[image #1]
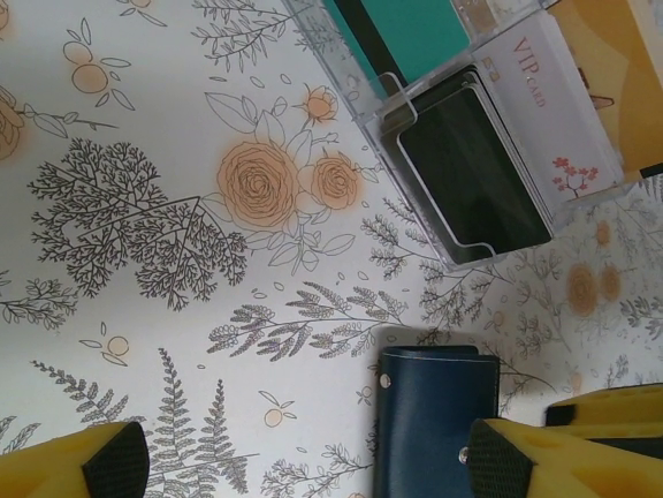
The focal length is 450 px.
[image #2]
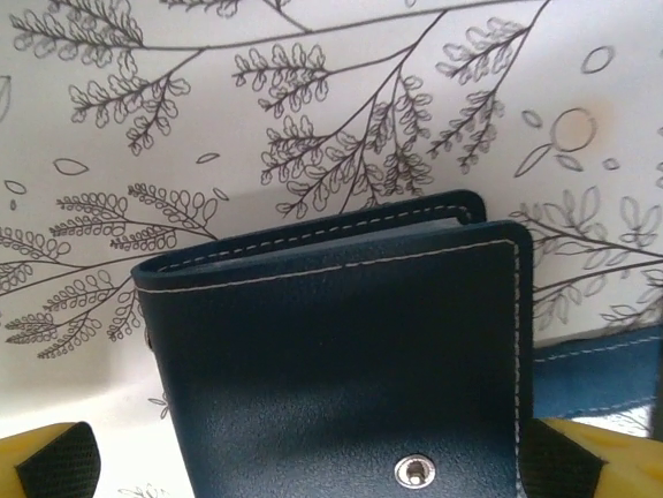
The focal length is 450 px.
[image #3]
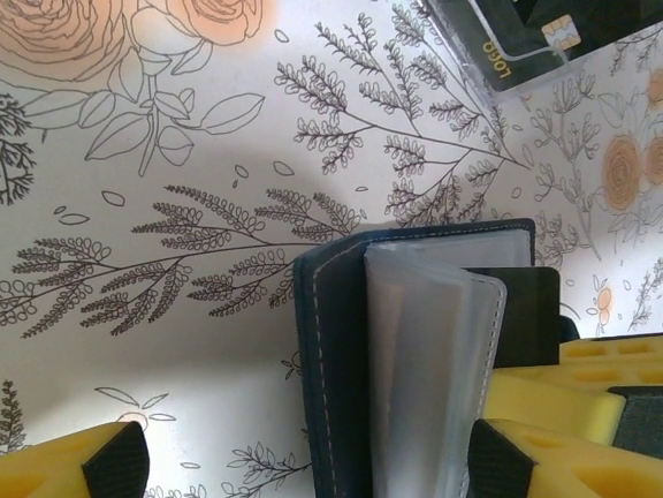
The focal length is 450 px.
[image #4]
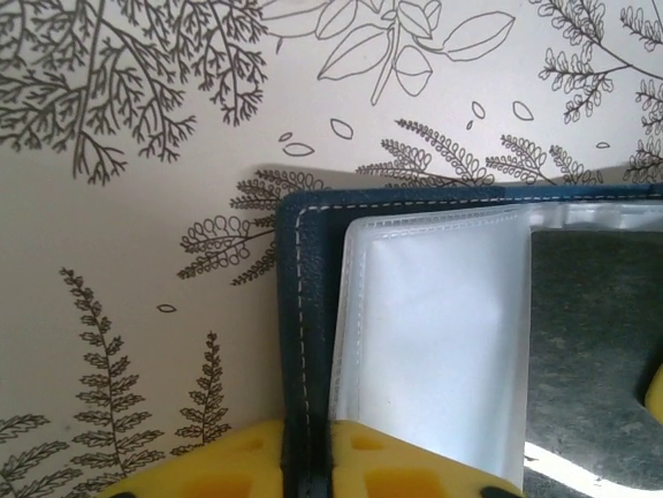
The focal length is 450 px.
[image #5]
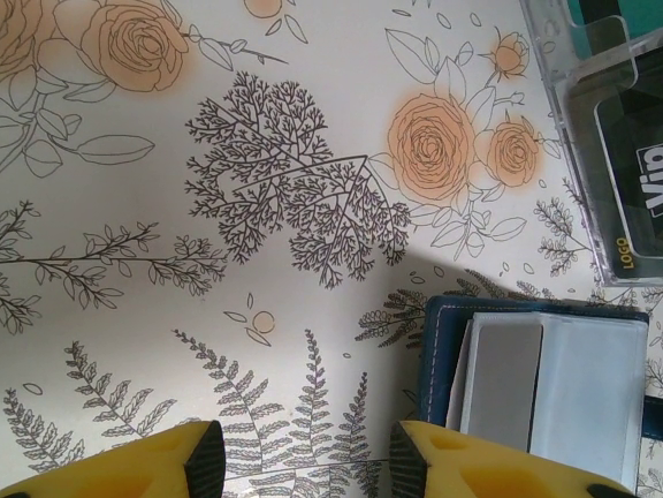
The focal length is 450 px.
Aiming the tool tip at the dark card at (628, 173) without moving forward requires 13.9 cm right and 2.9 cm up.
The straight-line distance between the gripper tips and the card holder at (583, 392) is 15.2 cm.
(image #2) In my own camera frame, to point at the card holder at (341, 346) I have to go up.
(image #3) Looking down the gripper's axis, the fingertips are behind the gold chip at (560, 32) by 9.4 cm.
